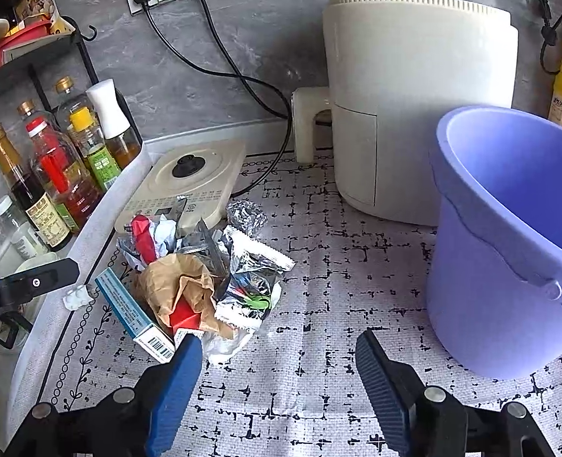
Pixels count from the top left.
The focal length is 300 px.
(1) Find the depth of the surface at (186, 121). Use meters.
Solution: 0.518
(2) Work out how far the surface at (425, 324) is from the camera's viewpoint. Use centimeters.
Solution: 24.5
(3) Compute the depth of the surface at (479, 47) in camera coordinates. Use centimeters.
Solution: 17.9
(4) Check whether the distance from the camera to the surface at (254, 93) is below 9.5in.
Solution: no
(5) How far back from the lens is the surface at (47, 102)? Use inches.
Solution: 18.2
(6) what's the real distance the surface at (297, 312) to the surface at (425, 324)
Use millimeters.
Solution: 122
